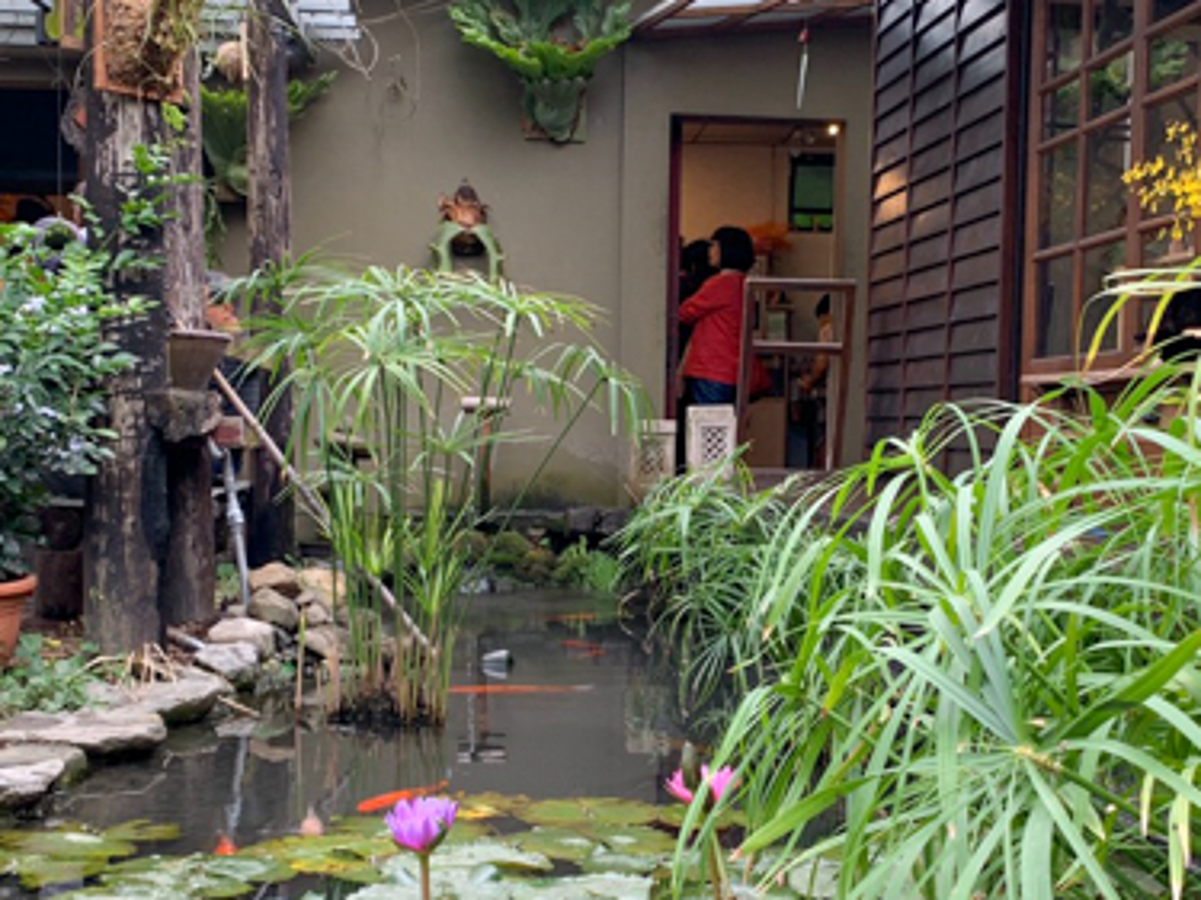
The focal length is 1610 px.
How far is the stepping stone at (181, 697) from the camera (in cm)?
416.8
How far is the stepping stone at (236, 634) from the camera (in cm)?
503.3
